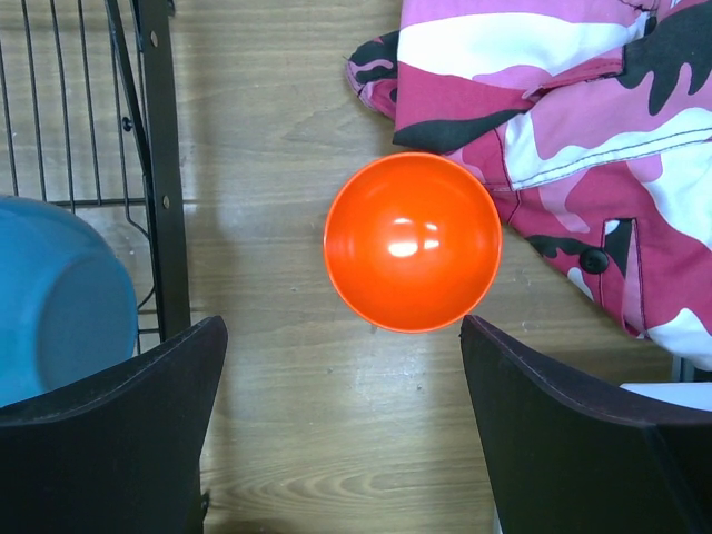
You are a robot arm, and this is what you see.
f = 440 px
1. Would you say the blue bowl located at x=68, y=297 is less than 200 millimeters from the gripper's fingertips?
yes
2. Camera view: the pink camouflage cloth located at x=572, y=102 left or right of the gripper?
right
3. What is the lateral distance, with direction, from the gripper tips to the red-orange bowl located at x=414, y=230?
right by 4.5 centimeters
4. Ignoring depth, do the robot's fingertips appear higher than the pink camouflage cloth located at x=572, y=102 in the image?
no
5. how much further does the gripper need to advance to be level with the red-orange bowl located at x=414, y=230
13.2 centimeters
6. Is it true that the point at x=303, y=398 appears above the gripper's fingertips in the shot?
no
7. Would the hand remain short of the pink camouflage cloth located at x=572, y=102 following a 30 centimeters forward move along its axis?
no
